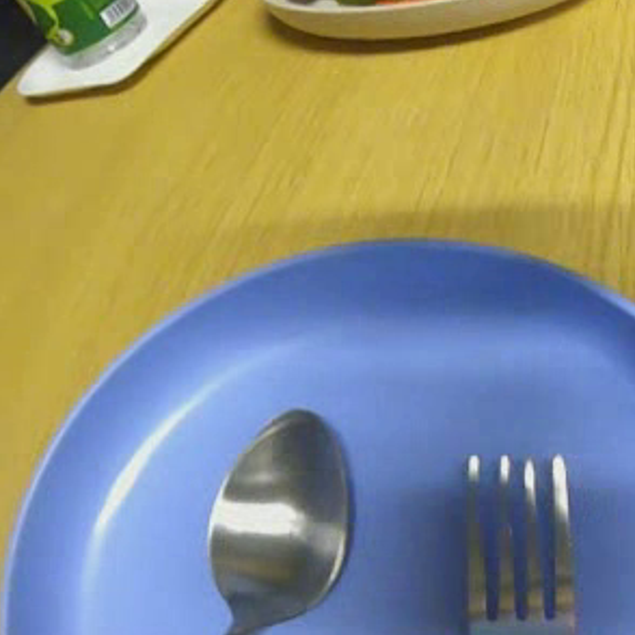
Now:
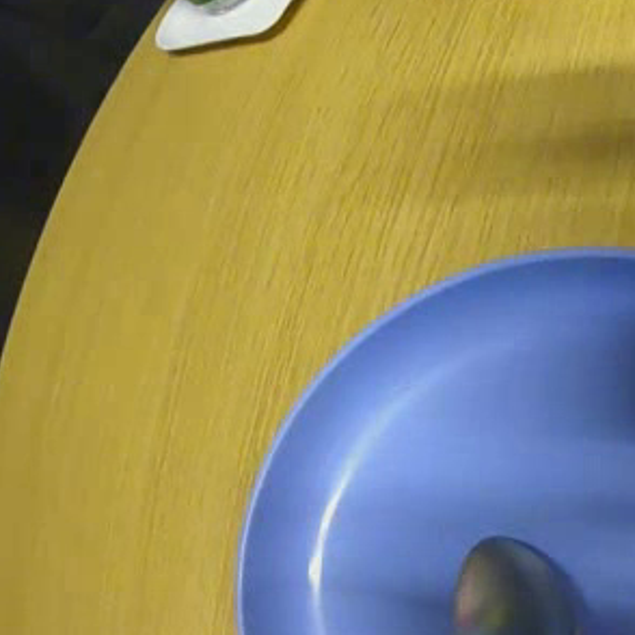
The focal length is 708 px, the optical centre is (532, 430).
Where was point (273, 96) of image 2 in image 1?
[113, 141]
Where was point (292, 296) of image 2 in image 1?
[95, 318]
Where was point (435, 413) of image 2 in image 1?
[219, 416]
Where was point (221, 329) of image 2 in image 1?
[22, 350]
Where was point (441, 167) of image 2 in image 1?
[255, 201]
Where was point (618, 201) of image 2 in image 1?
[417, 229]
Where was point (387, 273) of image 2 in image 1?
[189, 294]
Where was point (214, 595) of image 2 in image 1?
out of view
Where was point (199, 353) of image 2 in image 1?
out of view
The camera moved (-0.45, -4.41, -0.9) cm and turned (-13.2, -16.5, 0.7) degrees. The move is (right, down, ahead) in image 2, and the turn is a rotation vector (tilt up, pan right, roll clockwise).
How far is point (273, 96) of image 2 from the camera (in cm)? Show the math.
Same point in image 1: (113, 141)
Lens distortion: too large to triangulate
Depth by eye ~ 29.3 cm
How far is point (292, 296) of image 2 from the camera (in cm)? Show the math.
Same point in image 1: (95, 318)
Lens distortion: too large to triangulate
Depth by eye ~ 26.1 cm
